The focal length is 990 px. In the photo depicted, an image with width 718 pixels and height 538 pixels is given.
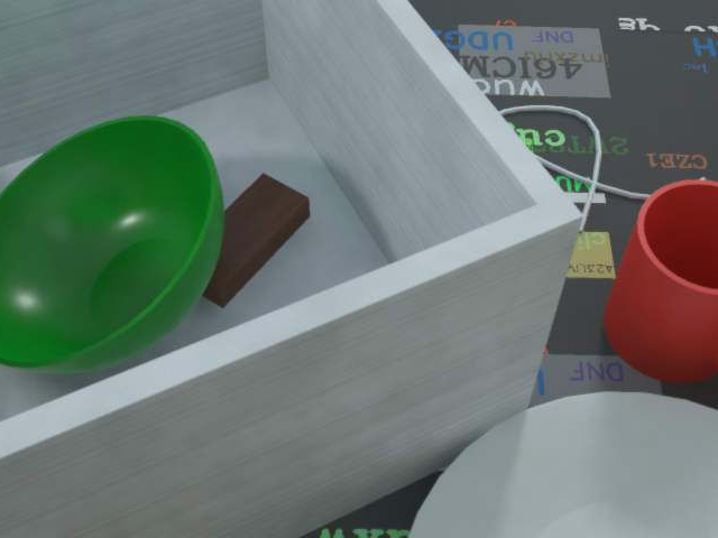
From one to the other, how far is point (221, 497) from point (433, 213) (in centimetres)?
16.2

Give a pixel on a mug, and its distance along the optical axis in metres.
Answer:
(691, 316), 0.466 metres

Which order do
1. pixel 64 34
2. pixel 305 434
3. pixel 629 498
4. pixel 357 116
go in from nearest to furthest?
pixel 305 434 → pixel 629 498 → pixel 357 116 → pixel 64 34

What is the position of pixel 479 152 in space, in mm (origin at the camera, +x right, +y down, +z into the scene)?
(48, -46, 393)

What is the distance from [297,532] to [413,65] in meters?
0.219

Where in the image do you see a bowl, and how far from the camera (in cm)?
[93, 249], 55.0 cm

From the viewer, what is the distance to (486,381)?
43.1 cm

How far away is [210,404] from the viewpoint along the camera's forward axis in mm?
337

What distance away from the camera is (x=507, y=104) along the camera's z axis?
63.5 centimetres

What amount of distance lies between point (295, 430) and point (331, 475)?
0.056 meters

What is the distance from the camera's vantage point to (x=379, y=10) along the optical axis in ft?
1.421

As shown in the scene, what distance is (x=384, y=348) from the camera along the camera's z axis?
0.365 m

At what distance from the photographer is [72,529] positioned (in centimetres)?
35.7

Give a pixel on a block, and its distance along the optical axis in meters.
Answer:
(255, 234), 0.546 meters

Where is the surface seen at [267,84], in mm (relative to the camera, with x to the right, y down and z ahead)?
(-59, -119, 641)

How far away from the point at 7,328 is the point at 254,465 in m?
0.188

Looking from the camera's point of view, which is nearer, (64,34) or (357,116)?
(357,116)

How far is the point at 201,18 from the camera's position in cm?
58.3

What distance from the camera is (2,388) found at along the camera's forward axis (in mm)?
508
